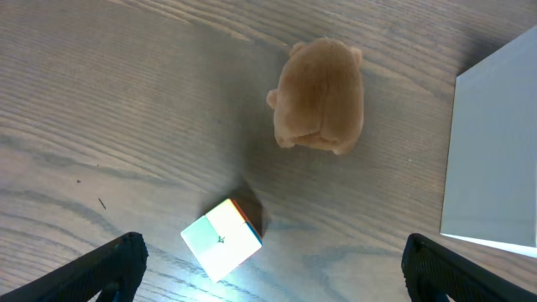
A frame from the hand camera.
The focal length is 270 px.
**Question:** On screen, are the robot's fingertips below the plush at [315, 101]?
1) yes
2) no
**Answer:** 1) yes

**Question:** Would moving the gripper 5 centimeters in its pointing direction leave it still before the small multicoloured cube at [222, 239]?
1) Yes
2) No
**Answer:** 1) Yes

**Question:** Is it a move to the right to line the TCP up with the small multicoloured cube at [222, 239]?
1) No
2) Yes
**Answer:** 1) No

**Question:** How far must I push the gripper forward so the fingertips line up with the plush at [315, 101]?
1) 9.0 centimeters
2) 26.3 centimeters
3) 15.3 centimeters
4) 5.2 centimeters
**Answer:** 3) 15.3 centimeters

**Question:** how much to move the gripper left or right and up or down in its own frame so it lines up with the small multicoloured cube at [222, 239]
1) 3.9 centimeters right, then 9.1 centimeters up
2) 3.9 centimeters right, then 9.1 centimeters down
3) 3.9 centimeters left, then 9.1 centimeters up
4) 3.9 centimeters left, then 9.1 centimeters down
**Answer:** 4) 3.9 centimeters left, then 9.1 centimeters down

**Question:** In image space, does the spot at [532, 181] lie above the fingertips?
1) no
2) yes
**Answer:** 2) yes

